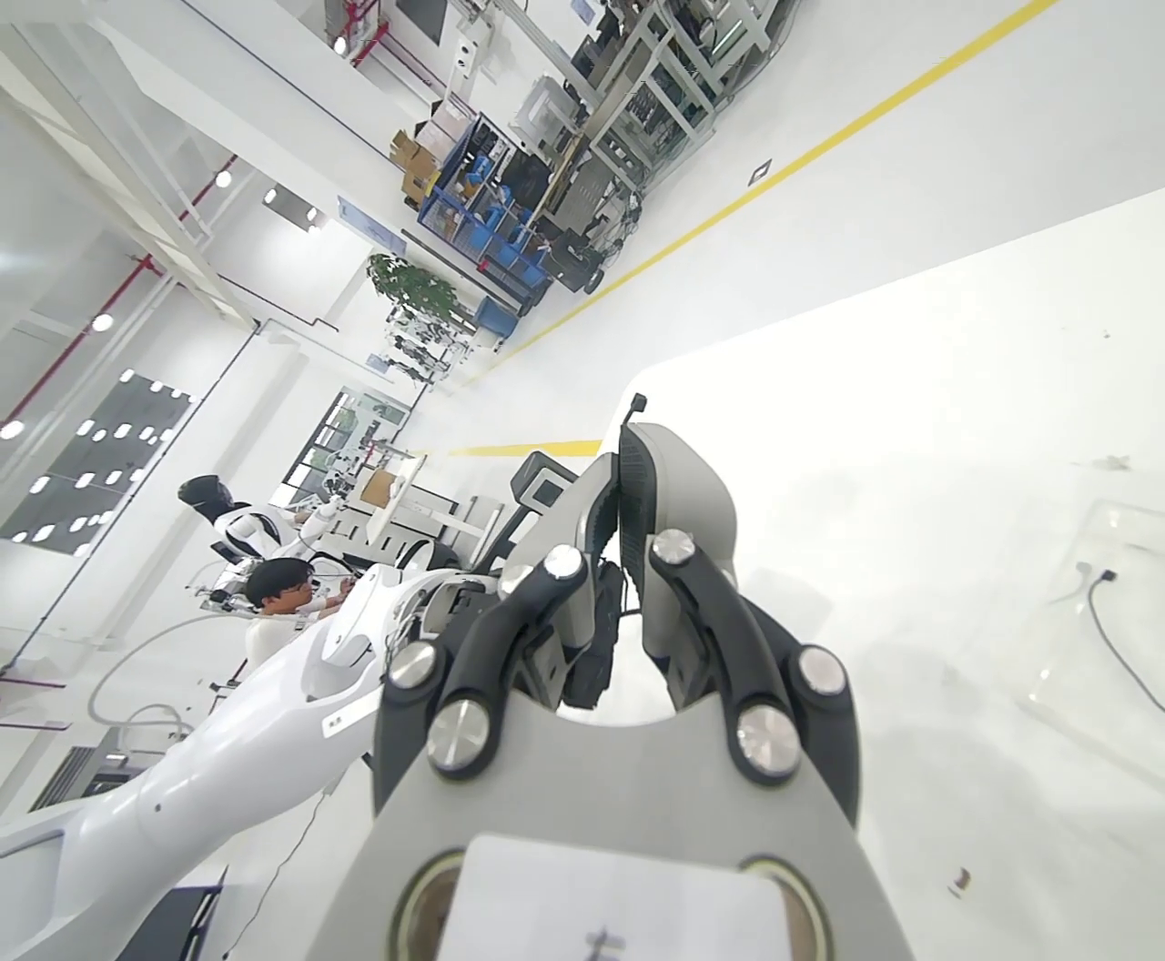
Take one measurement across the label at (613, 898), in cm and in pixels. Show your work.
Actual span ≈ 3.6 cm
Edges: (454, 898), (782, 898)
Span in pixels = 782 − 454 = 328 px
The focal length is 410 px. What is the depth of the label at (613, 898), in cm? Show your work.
Distance = focal length × actual span / span in pixels = 410 × 3.6 / 328 = 4.5 cm
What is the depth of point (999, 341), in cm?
26.7
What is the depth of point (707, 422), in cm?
46.4
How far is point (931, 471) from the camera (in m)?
0.262
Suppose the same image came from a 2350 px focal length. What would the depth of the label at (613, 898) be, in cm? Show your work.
Distance = focal length × actual span / span in pixels = 2350 × 3.6 / 328 = 25.8 cm
